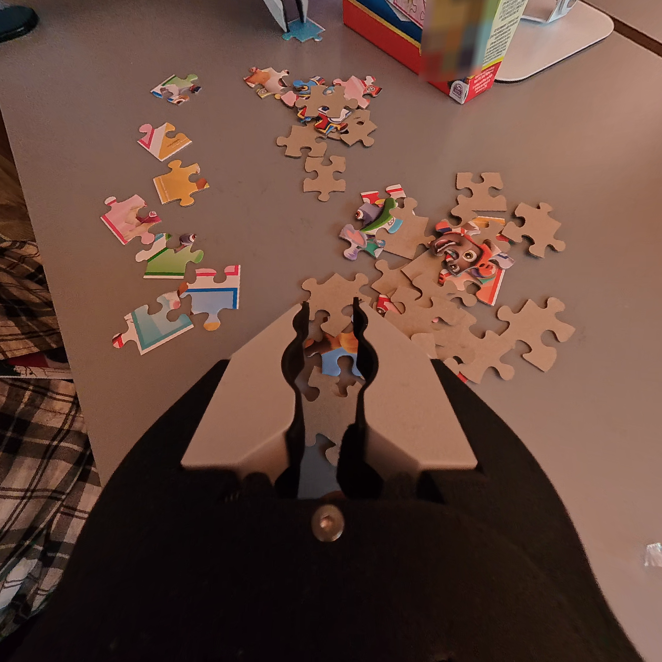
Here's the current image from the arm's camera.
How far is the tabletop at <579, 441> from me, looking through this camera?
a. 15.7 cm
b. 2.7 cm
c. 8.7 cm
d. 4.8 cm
a

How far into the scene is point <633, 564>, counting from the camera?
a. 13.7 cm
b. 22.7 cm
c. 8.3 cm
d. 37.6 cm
a

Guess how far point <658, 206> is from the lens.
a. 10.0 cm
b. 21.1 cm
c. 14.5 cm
b

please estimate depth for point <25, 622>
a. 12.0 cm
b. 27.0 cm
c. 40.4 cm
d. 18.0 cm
b

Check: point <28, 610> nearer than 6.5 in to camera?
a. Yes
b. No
b

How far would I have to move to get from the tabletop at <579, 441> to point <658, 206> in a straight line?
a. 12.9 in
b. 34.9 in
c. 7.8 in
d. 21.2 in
c

